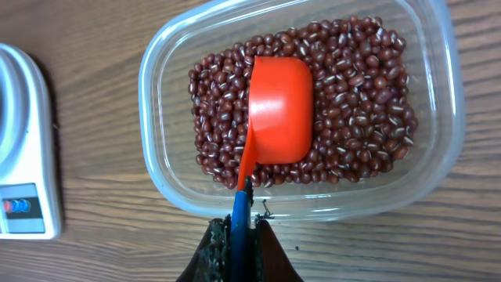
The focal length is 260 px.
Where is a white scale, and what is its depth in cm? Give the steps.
Pixel: (30, 208)
Edge pixels: (30, 58), (30, 238)
Apparent size = 238 - 58 = 180 px
True size ≈ 19.6 cm
Distance from the camera = focal length · true size / apparent size = 260 · 19.6 / 180 = 28.3 cm
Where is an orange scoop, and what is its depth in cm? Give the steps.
Pixel: (280, 91)
Edge pixels: (248, 121), (311, 129)
Apparent size = √((311 - 248)² + (129 - 121)²) = 64 px
True size ≈ 3.4 cm
Distance from the camera = focal length · true size / apparent size = 260 · 3.4 / 64 = 13.8 cm
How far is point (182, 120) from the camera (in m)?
0.228
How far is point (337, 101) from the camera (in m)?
0.139
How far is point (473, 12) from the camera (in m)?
0.158
